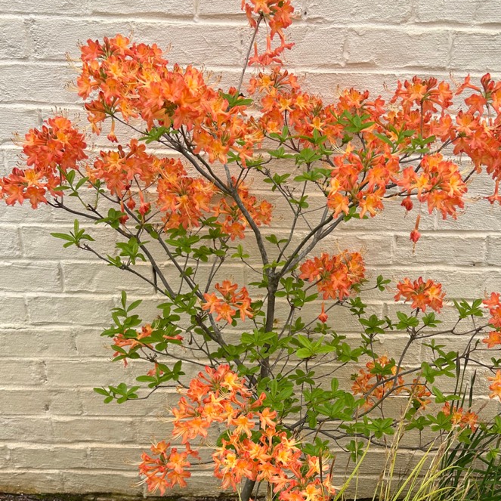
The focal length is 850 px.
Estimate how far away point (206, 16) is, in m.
1.573
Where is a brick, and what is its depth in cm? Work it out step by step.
Location: (195, 41)
Edges: (135, 32), (241, 50)
Size in pixels = √((241 − 135)² + (50 − 32)²) = 108 px
Actual size ≈ 20.0 cm
Depth = focal length × actual size ÷ size in pixels = 850 × 20.0 ÷ 108 = 157.4 cm
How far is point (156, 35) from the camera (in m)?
1.584
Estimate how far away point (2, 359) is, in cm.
181.4
